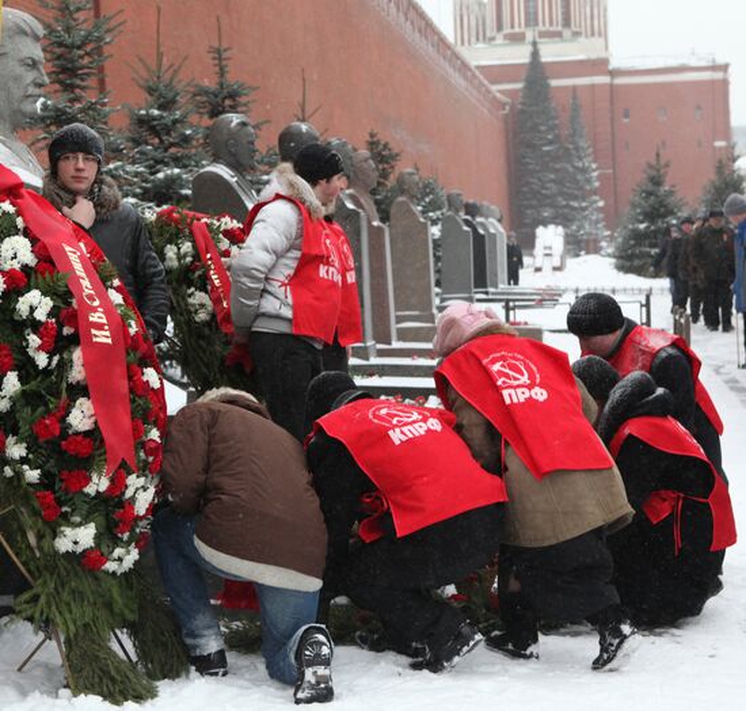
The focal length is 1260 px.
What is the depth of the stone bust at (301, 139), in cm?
829.7
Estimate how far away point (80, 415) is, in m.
3.311
